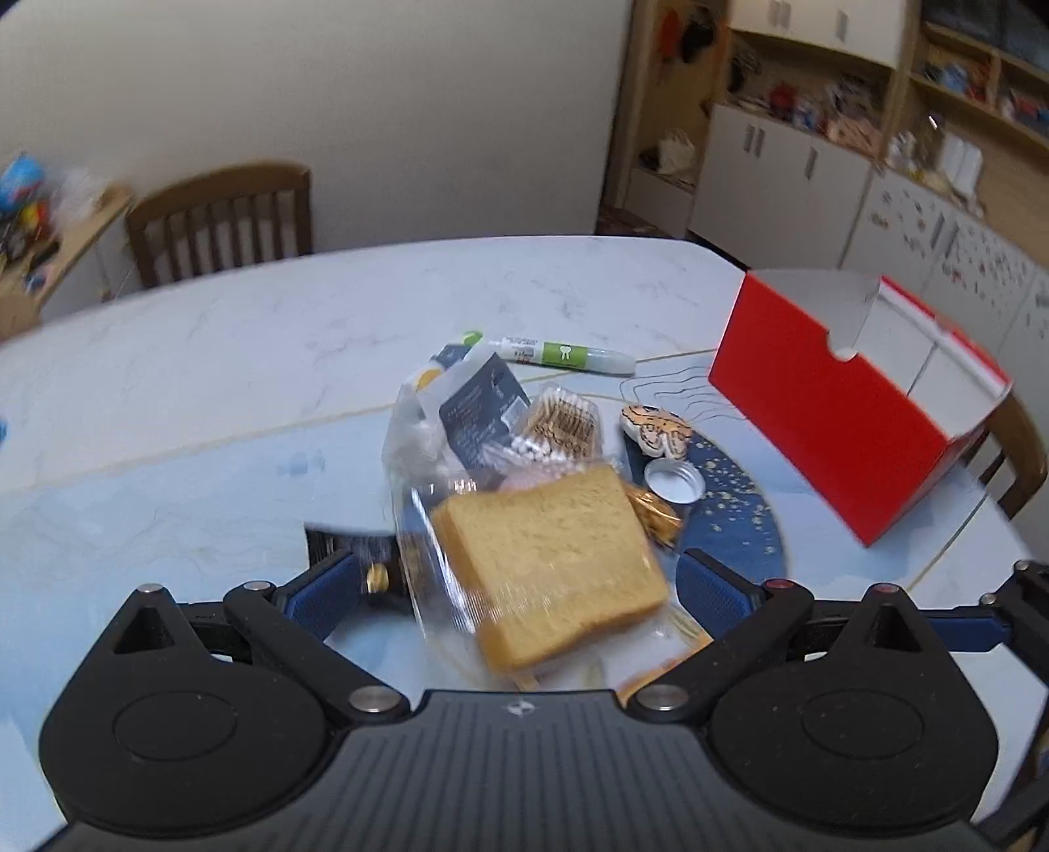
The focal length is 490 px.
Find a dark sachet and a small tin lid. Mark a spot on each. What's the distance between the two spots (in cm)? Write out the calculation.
Dark sachet: pixel (373, 553), depth ≈ 22.3 cm
Small tin lid: pixel (676, 479), depth ≈ 31.1 cm
Gap in the image plane ≈ 17.5 cm
Depth gap = 31.1 - 22.3 = 8.8 cm
Distance = sqrt(gap in the image plane^2 + depth gap^2) = sqrt(17.5^2 + 8.8^2) = 19.6 cm
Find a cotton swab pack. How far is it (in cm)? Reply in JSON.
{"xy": [564, 427], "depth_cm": 31.3}
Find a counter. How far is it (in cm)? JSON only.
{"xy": [198, 339], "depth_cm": 39.7}
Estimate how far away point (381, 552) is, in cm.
22.6
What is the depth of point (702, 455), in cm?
34.6
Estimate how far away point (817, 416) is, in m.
0.315
